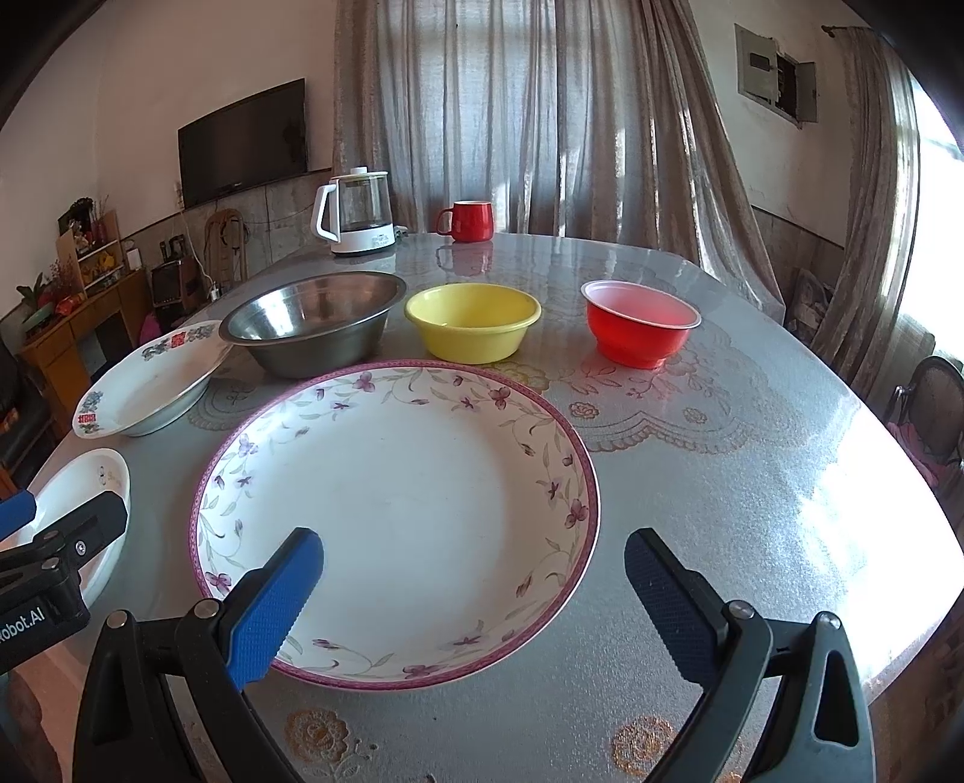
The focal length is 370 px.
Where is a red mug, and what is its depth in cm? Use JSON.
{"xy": [473, 224], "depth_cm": 68.5}
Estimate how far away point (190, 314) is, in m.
1.687
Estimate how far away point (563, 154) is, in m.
1.423
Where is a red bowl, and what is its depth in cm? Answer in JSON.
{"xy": [640, 324], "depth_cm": 26.9}
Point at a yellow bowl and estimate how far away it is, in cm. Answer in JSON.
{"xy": [453, 311], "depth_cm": 34.9}
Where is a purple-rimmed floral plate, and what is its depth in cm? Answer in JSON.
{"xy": [446, 490], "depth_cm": 19.5}
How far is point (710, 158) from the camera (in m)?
1.192
